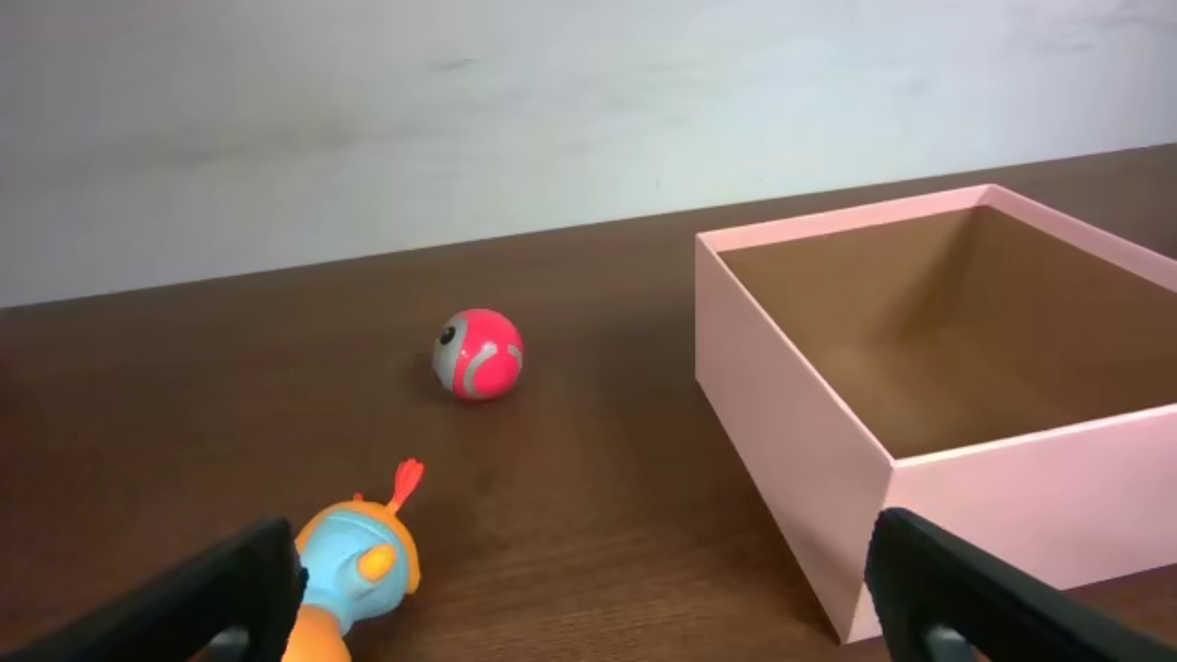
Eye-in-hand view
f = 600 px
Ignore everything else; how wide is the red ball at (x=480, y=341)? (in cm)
roughly 5.8 cm

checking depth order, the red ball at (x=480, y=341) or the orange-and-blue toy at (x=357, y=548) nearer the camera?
The nearer one is the orange-and-blue toy.

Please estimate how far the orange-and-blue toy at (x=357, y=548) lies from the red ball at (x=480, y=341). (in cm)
Just about 15.7 cm.

